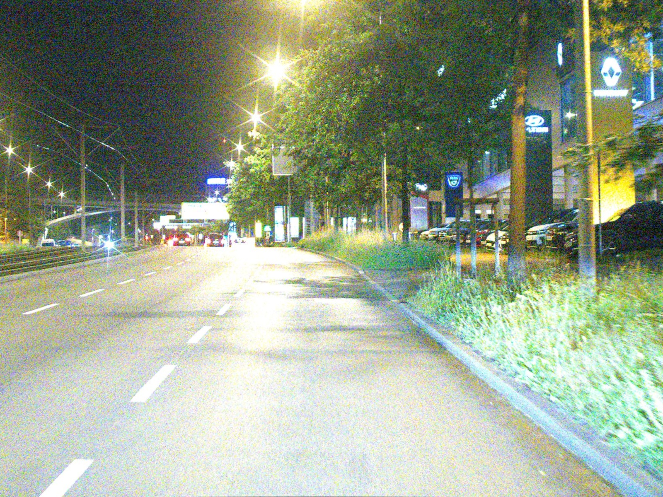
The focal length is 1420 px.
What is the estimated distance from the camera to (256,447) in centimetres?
957

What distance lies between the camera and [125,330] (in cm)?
1958

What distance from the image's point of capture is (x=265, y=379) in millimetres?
13599

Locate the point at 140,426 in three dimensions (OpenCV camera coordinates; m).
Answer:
(-1.41, 1.31, 10.44)

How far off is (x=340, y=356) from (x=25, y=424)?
5997 millimetres

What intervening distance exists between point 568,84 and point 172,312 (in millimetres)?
47784

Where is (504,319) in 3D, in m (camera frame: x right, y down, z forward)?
(2.22, 0.91, 18.29)

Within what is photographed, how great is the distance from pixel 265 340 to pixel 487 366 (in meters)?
4.29

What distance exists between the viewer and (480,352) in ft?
51.1

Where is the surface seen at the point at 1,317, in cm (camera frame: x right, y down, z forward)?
(-507, 106, 2178)

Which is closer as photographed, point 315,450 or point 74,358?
point 315,450

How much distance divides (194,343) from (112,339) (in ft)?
3.69

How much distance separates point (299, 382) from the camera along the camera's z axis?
1339cm

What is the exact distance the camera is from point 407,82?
43.2 meters

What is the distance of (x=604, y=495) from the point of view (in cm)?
804

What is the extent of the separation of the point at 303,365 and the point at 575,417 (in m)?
5.01

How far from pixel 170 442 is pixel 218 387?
10.2ft

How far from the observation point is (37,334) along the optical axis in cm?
1862

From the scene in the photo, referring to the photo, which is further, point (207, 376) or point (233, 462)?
point (207, 376)

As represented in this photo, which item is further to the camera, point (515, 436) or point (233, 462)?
point (515, 436)

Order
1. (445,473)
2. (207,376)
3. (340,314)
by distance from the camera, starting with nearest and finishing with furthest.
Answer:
(445,473) < (207,376) < (340,314)

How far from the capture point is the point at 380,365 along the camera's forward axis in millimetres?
15036

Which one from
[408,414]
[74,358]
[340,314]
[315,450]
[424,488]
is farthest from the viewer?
[340,314]
